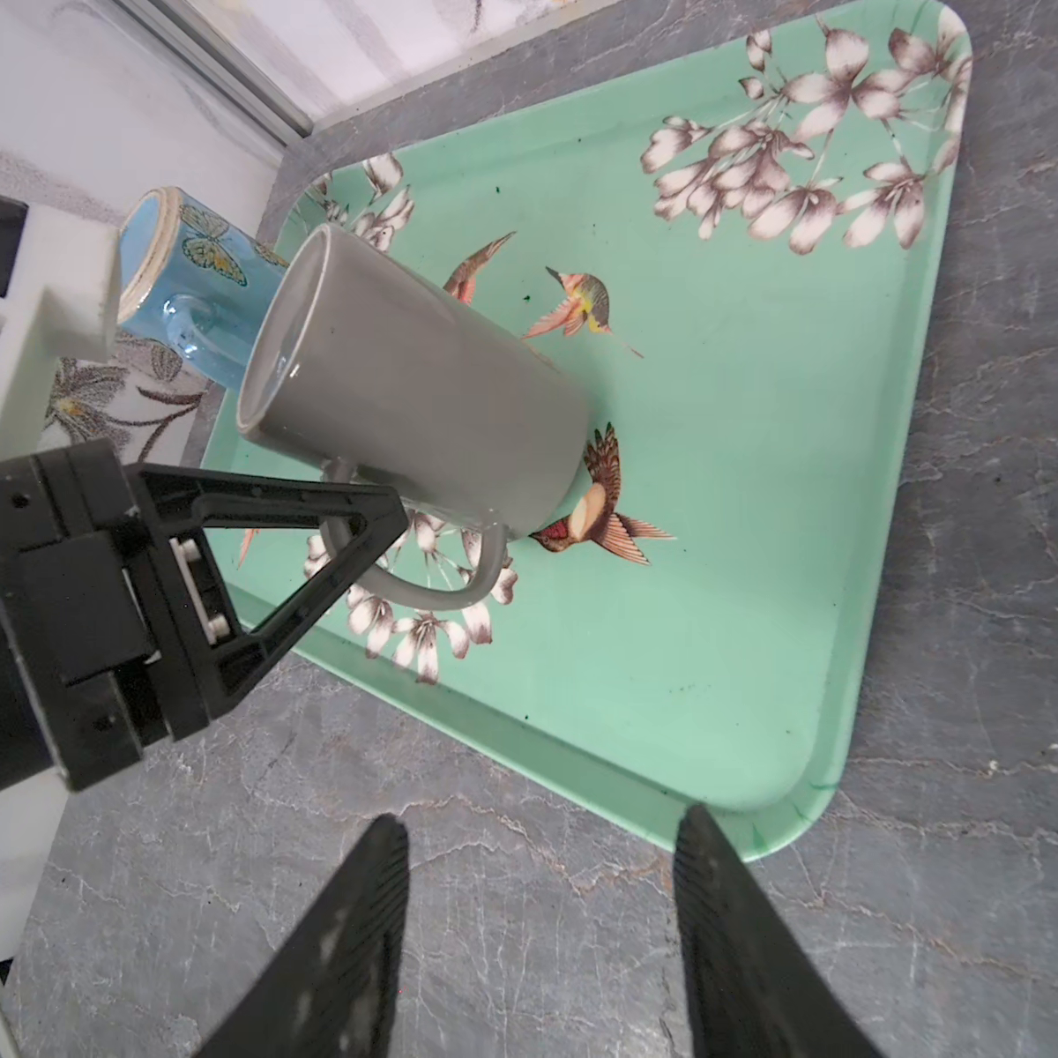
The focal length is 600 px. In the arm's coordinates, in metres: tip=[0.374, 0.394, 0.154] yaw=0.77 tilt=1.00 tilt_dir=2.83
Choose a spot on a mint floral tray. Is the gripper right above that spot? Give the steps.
Mint floral tray: at (696, 222)
Spot straight below the gripper: (769, 801)
Error right in the picture ≈ 0.001 m
Error up in the picture ≈ 0.222 m
Picture right, in the arm's axes = (cos(yaw), sin(yaw)) = (cos(0.77), sin(0.77)) = (0.718, 0.696)
Picture up, in the arm's axes = (-sin(yaw), cos(yaw)) = (-0.696, 0.718)
Move = error right × picture right + error up × picture up = 0.001 × (0.718, 0.696) + 0.222 × (-0.696, 0.718) = (-0.154, 0.160) m
Goal = tip + move = (0.374, 0.394) + (-0.154, 0.160) = (0.220, 0.554) m
Length of the move = √((-0.154)² + 0.160²) = 0.222 m
Lined up (within 0.02 m)? 0.222 ≥ 0.02, so no
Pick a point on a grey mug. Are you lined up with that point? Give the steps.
Grey mug: at (390, 387)
Spot straight below the gripper: (769, 801)
Error right in the picture ≈ -0.081 m
Error up in the picture ≈ 0.123 m
Picture right, in the arm's axes = (cos(yaw), sin(yaw)) = (cos(0.77), sin(0.77)) = (0.718, 0.696)
Picture up, in the arm's axes = (-sin(yaw), cos(yaw)) = (-0.696, 0.718)
Move = error right × picture right + error up × picture up = -0.081 × (0.718, 0.696) + 0.123 × (-0.696, 0.718) = (-0.144, 0.032) m
Goal = tip + move = (0.374, 0.394) + (-0.144, 0.032) = (0.230, 0.426) m
Length of the move = √((-0.144)² + 0.032²) = 0.148 m
Lined up (within 0.02 m)? 0.148 ≥ 0.02, so no
